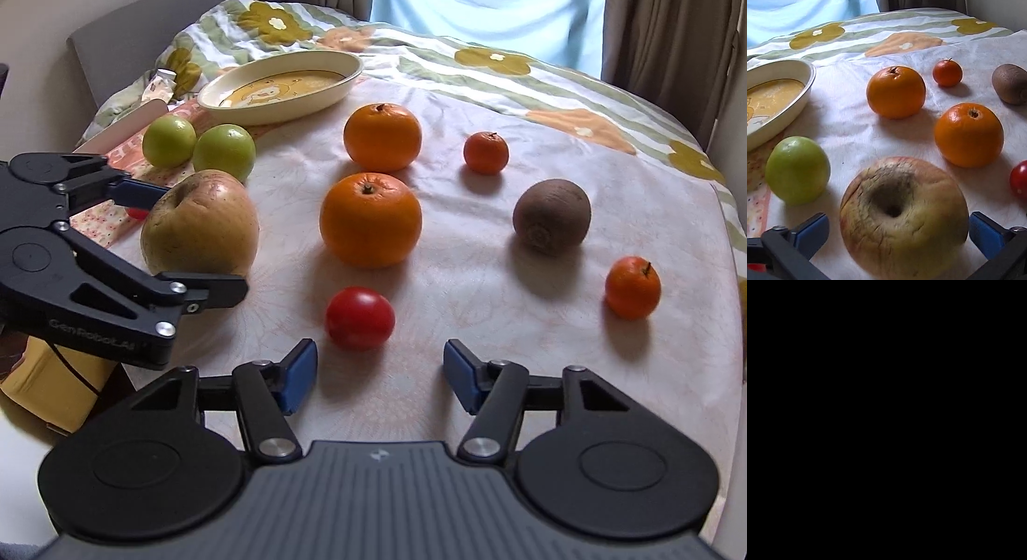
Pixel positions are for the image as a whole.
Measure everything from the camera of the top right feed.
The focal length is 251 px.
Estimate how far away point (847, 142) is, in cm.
24.0
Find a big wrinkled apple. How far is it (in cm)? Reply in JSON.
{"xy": [904, 218], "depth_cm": 11.5}
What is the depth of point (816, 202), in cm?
19.5
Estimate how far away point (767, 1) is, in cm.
115.6
